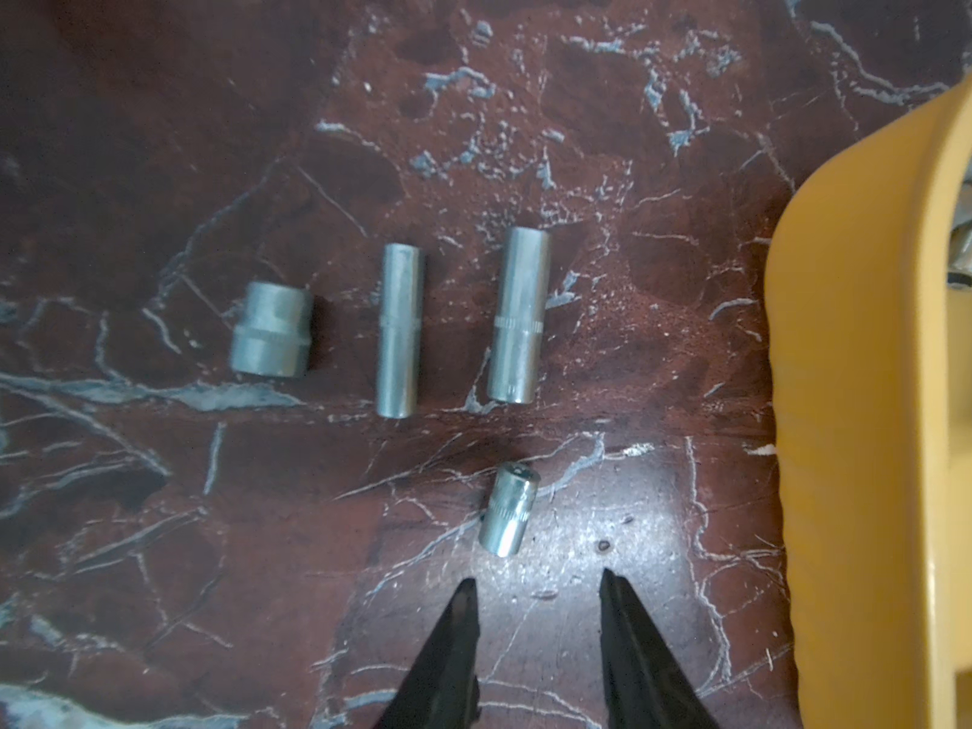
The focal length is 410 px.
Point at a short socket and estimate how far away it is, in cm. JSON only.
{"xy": [273, 340], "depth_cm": 10.8}
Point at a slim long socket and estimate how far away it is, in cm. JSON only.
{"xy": [403, 266], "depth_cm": 11.6}
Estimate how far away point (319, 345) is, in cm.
12.5
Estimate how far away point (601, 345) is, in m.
0.137
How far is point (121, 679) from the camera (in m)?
0.128
